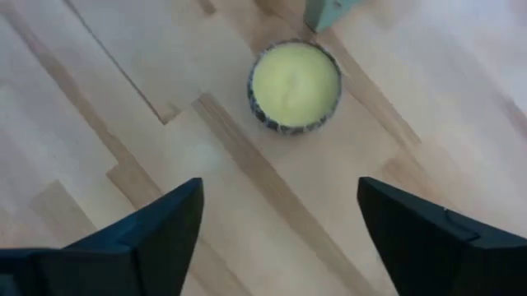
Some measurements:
the yellow candle tin located at (x=294, y=86) vert. offset from the tool axis, wrist cam:
up: 31 millimetres
end effector to the yellow candle tin located at (x=294, y=86) axial:
81 millimetres
the yellow candle tin located at (x=294, y=86) sideways distance from gripper:
right: 10 millimetres
